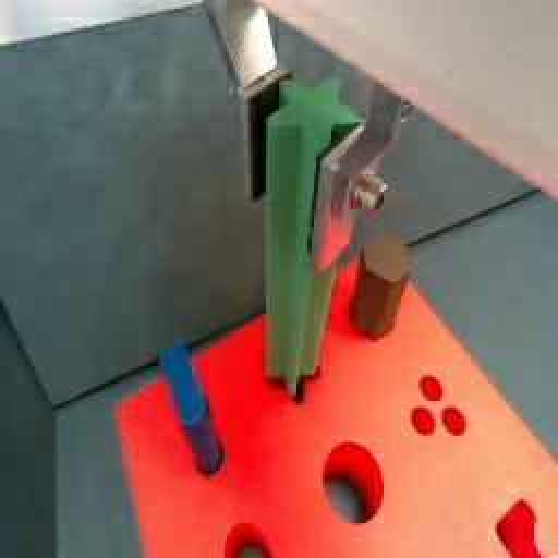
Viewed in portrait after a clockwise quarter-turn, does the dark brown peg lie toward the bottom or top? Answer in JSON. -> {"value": "bottom"}
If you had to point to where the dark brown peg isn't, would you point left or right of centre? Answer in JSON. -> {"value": "left"}
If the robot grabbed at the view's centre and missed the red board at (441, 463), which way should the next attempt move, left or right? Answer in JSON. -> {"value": "right"}
